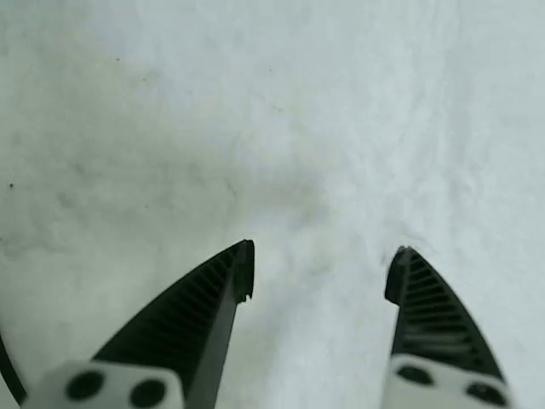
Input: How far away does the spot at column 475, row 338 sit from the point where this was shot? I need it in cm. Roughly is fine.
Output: 9 centimetres
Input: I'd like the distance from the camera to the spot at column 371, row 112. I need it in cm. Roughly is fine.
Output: 16 centimetres
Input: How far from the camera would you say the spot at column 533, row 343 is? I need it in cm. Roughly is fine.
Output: 17 centimetres
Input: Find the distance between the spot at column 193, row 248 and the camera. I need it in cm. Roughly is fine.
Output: 16 centimetres
